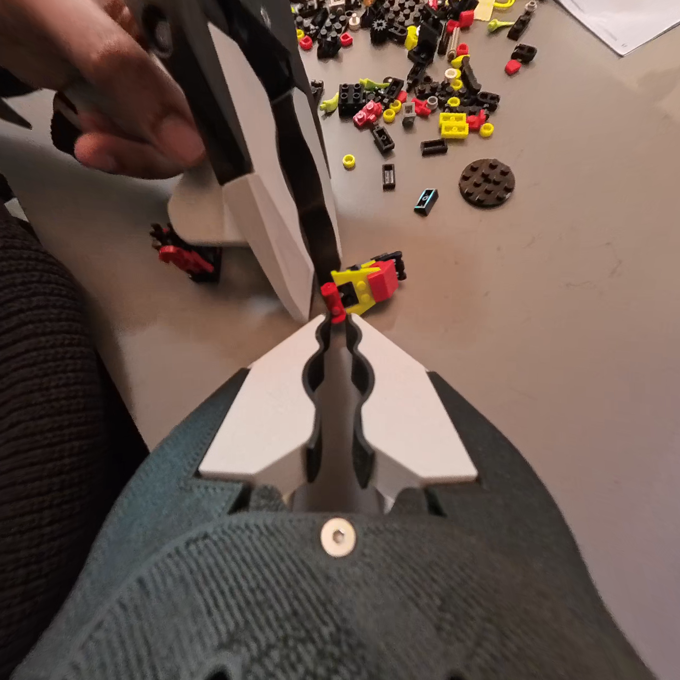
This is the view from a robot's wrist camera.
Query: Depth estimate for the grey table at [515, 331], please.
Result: The camera is 0.155 m from the grey table at [515, 331].
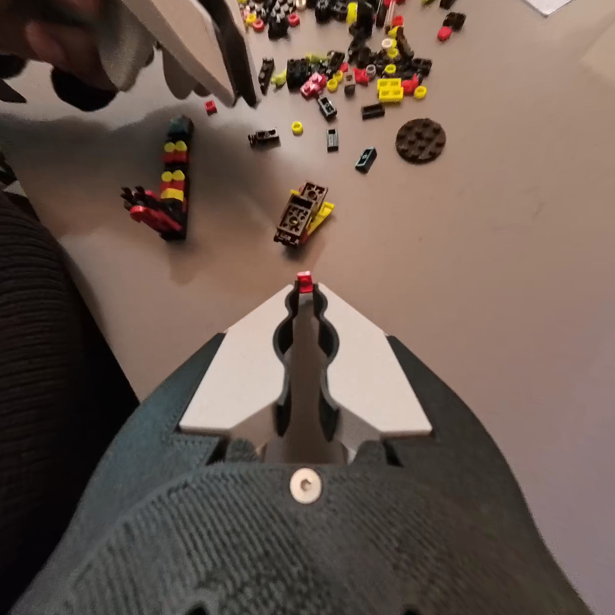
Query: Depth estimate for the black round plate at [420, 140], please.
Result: The camera is 0.174 m from the black round plate at [420, 140].
